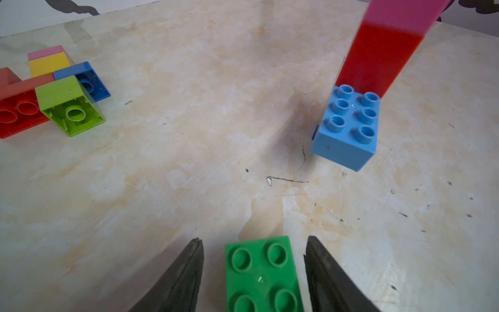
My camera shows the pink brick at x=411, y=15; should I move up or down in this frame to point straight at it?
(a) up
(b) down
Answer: (a)
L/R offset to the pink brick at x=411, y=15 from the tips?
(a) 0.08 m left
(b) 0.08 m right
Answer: (b)
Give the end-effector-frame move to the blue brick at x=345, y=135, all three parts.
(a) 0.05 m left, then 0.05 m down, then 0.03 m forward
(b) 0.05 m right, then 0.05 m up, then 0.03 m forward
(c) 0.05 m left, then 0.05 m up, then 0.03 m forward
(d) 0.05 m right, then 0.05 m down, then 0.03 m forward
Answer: (b)
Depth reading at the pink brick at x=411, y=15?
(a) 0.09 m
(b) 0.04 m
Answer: (a)
